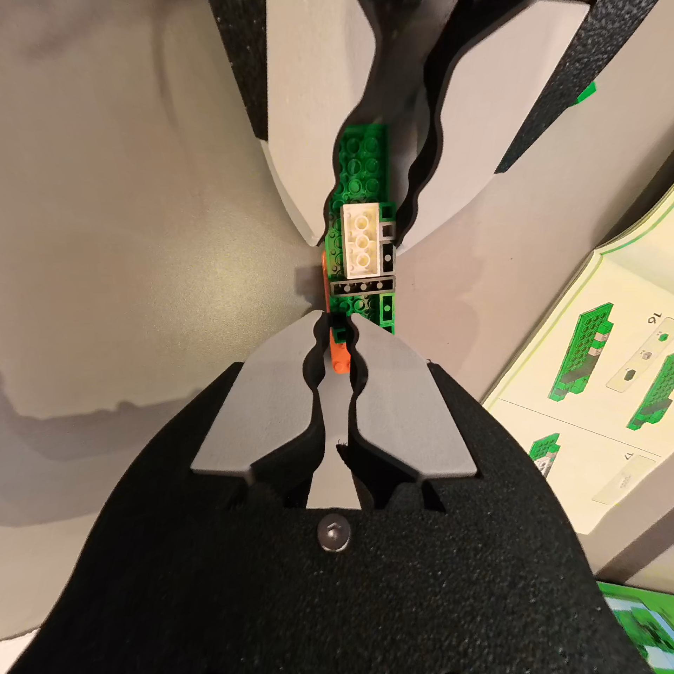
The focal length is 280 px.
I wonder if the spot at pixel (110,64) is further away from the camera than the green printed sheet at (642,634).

no

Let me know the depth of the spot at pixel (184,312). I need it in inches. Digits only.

6.2

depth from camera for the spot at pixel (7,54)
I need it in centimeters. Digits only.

11.2

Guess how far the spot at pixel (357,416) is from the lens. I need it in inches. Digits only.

3.0

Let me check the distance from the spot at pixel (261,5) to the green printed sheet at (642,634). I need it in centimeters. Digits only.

49.6

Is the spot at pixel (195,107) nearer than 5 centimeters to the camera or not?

no

